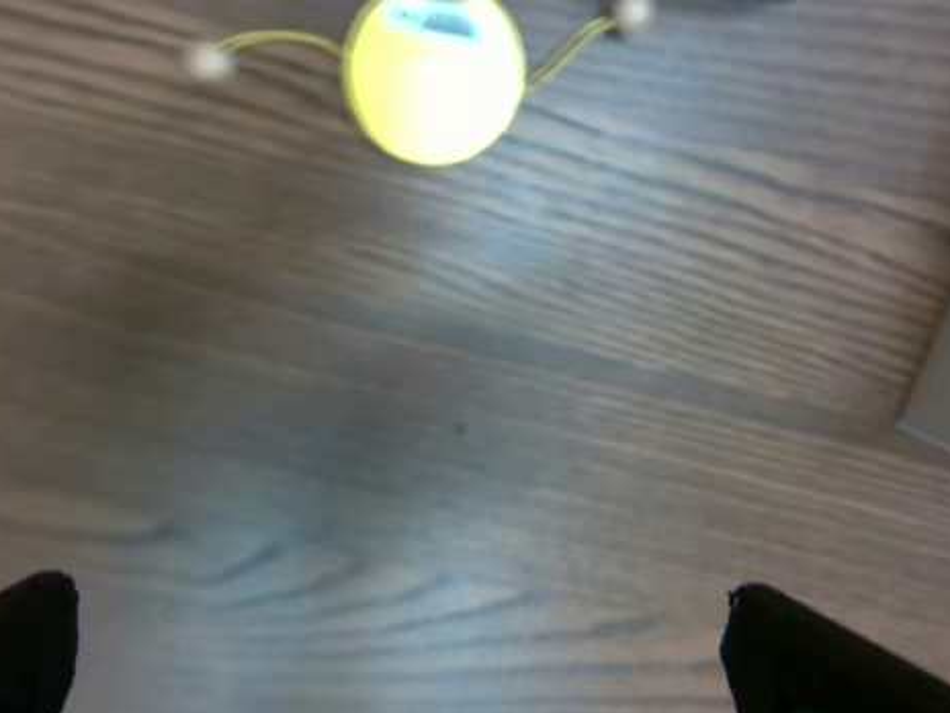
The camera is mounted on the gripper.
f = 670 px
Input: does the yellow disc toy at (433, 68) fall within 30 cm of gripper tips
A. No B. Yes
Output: B
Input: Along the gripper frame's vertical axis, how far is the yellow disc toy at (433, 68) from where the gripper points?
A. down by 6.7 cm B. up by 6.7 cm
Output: B
